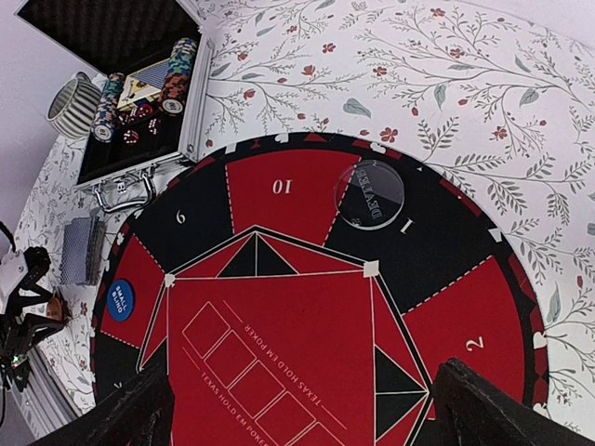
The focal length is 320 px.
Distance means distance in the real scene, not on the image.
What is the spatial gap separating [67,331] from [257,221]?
335 mm

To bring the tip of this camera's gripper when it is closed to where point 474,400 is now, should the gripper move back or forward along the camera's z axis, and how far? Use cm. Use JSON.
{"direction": "back", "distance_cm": 2.6}

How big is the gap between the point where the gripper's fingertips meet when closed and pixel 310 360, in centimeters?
16.1

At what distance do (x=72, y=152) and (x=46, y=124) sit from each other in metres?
0.183

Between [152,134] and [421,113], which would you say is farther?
[152,134]

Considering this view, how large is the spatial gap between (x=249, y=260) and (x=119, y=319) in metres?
0.184

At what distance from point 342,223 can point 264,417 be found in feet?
0.603

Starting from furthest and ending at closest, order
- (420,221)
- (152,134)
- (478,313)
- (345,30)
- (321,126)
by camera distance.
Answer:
(152,134)
(345,30)
(321,126)
(420,221)
(478,313)

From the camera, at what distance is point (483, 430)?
0.061 m

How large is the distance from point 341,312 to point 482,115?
0.726 ft

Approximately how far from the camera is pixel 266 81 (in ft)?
1.133

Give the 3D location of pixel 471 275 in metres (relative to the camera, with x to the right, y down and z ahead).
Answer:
(0.135, 0.043, 0.220)

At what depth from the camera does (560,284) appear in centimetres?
19.3

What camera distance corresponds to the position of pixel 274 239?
11.13 inches

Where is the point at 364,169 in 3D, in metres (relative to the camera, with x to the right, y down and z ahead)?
(0.057, -0.044, 0.267)

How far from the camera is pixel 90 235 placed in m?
0.342

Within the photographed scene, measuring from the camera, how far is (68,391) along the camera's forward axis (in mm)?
323

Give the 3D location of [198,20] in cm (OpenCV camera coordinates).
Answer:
(-13.6, -27.1, 35.7)

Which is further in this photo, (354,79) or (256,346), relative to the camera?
(354,79)

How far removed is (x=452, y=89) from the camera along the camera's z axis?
0.884 feet

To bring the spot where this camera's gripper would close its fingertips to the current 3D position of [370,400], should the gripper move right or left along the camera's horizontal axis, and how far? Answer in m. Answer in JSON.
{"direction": "right", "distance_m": 0.055}

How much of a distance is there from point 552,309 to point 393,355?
13.8cm

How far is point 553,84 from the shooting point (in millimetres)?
234

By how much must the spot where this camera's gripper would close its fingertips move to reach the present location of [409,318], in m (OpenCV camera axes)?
(0.084, 0.023, 0.134)

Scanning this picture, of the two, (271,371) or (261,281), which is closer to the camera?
(271,371)

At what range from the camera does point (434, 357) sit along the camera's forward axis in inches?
8.36

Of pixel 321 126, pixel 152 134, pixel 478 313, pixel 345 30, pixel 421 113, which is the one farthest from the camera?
pixel 152 134
